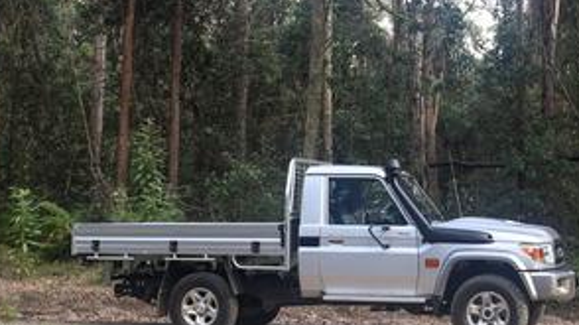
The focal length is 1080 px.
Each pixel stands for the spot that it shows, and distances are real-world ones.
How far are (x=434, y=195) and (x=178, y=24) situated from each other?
6.98m

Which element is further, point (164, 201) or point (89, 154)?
point (89, 154)

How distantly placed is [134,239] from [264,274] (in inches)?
63.0

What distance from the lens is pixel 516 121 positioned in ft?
80.2

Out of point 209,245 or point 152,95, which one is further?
point 152,95

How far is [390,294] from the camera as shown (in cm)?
1244

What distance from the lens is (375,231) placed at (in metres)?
12.5

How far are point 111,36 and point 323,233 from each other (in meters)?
15.2

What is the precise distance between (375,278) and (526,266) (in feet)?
5.65

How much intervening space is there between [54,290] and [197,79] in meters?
10.5

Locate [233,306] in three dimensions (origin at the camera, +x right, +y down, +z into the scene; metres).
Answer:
(-0.66, 1.69, 12.89)

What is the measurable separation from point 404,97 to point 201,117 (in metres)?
5.29

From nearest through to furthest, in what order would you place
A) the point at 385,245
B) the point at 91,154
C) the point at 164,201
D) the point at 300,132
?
1. the point at 385,245
2. the point at 164,201
3. the point at 91,154
4. the point at 300,132

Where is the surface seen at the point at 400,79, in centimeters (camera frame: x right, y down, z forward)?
(291, -216, 2808)

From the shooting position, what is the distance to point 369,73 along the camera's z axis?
29.7 meters

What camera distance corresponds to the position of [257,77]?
95.5 feet

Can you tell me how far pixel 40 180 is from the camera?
2683 cm

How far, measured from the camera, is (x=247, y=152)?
94.6 feet

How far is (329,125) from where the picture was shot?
27.5m

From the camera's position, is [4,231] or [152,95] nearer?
[4,231]

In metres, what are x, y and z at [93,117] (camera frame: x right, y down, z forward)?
(-5.21, -1.22, 28.92)

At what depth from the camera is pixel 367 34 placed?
32.1 metres

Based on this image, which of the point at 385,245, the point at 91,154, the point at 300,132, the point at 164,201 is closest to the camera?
the point at 385,245
